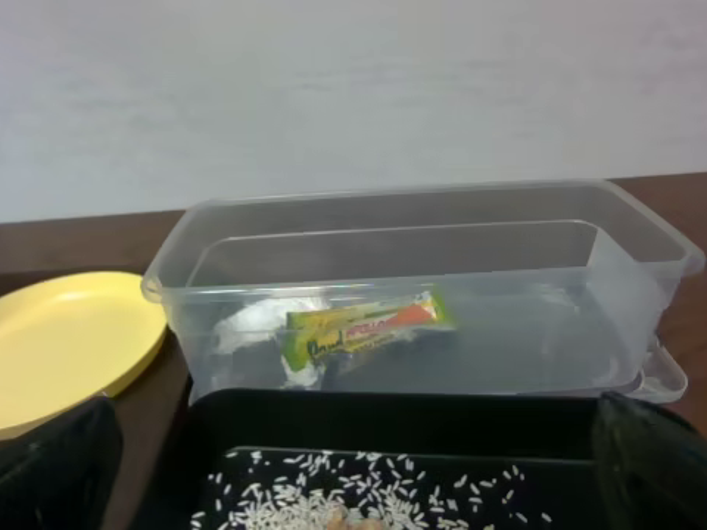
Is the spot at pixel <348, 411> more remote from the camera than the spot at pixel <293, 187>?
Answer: no
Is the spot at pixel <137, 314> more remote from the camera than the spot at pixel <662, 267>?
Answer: yes
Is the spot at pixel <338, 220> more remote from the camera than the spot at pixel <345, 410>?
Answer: yes
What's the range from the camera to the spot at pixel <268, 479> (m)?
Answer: 0.268
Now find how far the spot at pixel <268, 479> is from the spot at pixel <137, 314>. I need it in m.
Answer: 0.207
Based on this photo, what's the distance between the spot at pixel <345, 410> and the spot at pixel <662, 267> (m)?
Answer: 0.189
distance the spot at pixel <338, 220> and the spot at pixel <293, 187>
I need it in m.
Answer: 0.251
